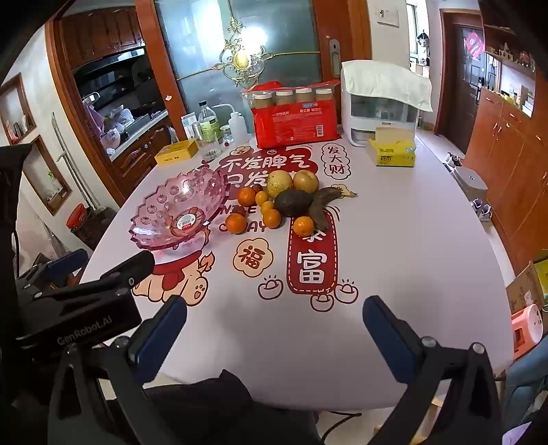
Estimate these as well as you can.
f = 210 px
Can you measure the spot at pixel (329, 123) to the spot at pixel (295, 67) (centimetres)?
28.1
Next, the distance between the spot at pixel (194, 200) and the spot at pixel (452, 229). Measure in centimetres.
68.1
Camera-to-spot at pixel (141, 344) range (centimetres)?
6.8
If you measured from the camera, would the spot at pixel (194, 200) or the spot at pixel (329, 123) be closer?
spot at pixel (194, 200)
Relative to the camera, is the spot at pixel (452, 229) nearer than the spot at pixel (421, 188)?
yes
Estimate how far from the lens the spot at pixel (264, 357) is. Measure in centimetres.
28.8
